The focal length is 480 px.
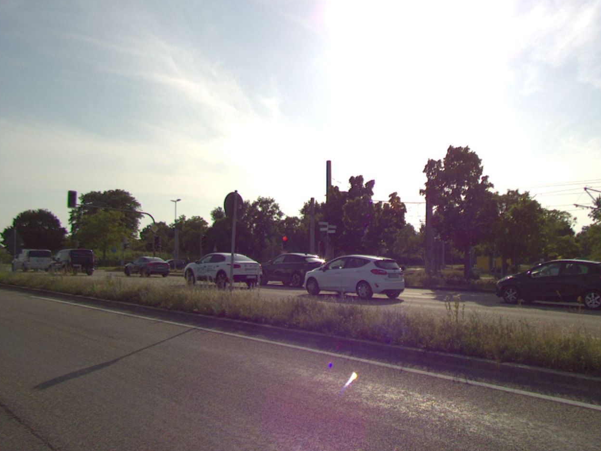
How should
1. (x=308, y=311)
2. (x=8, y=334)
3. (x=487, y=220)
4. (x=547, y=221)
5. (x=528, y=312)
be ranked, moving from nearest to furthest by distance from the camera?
(x=308, y=311)
(x=8, y=334)
(x=528, y=312)
(x=547, y=221)
(x=487, y=220)

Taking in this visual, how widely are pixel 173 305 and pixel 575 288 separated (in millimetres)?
11258

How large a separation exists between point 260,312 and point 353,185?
3156 centimetres

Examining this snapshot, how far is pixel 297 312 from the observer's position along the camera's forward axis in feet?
28.6

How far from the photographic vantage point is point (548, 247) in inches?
872

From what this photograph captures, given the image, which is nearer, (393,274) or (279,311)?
(279,311)

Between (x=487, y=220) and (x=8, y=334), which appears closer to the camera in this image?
(x=8, y=334)

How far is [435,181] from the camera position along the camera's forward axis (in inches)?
1156

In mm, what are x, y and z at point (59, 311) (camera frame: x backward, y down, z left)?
(-12015, 1996, 5663)

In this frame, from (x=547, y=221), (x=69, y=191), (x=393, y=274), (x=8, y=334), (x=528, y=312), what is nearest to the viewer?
(x=8, y=334)

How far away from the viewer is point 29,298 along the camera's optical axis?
1535 cm

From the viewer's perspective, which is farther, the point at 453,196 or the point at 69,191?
the point at 69,191

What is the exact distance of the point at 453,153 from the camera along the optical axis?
29.3m

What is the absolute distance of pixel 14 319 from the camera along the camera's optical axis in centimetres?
1096

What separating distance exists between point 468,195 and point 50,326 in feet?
79.2

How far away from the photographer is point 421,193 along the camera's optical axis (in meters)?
30.6

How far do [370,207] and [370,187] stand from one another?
36.2 feet

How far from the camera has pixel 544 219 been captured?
21.9m

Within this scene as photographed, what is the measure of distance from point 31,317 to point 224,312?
180 inches

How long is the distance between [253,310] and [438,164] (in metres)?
22.9

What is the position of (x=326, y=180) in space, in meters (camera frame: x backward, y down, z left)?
(-44.21, -4.05, -2.52)

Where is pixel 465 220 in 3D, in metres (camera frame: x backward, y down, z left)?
(-30.60, -0.31, -10.89)

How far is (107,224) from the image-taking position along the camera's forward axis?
7418 centimetres
